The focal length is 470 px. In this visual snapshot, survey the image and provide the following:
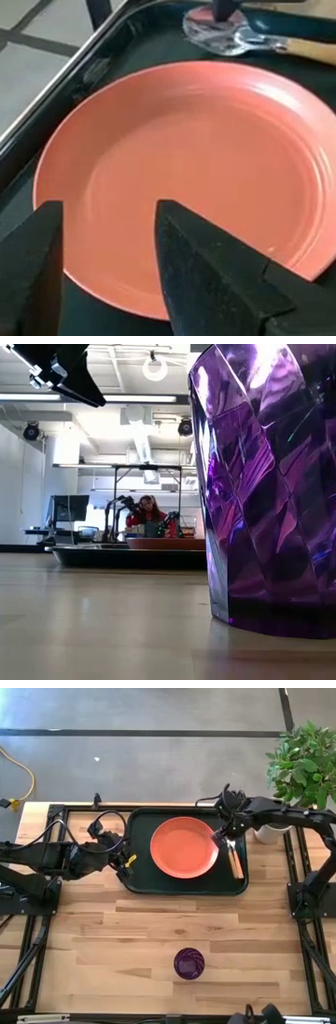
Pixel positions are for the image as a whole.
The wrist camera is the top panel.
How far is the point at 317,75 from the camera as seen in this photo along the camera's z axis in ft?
1.597

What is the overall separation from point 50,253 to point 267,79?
1.262ft

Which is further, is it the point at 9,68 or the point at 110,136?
the point at 9,68

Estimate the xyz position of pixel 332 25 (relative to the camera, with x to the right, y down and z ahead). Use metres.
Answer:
(0.158, -0.141, 0.498)

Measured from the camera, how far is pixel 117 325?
1.151 ft

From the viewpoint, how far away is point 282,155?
0.419 m

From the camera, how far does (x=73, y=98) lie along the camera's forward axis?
1.679ft

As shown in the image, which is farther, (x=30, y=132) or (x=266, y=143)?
(x=30, y=132)

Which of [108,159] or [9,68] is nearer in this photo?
[108,159]

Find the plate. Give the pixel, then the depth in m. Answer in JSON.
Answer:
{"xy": [199, 190], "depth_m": 0.415}

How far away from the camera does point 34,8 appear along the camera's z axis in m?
2.398

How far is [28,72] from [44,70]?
0.255 feet

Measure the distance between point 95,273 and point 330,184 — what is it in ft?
0.609

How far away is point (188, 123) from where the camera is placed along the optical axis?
1.509 ft

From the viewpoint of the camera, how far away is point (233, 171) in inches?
16.58

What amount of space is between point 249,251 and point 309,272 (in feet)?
0.859

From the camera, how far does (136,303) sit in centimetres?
32.9

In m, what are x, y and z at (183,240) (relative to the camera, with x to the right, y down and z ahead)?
(0.002, 0.013, 0.088)
